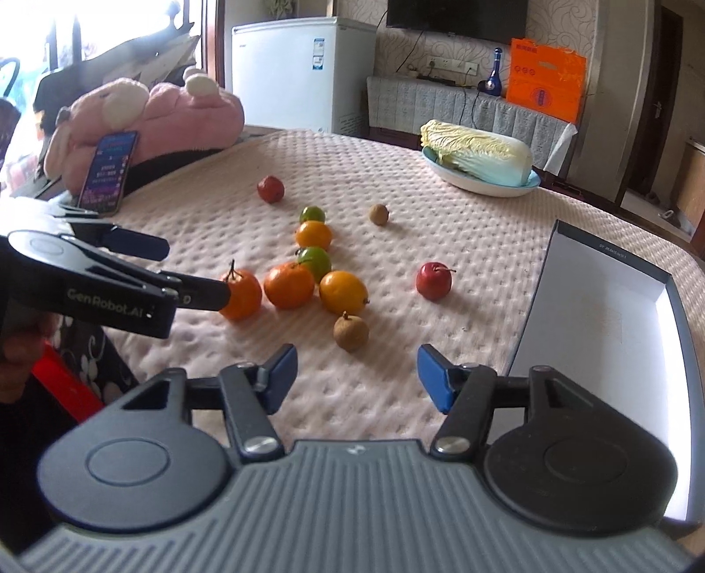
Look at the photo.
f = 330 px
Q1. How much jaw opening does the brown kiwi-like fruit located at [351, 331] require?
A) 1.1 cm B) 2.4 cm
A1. B

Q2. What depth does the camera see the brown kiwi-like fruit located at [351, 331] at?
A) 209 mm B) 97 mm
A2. A

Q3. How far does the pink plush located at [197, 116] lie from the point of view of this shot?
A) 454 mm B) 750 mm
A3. A

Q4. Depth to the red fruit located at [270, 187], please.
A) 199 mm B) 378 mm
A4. B

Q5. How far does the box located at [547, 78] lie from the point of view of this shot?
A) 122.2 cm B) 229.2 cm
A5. A

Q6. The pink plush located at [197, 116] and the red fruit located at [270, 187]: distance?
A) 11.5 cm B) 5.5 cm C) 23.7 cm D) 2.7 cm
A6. C

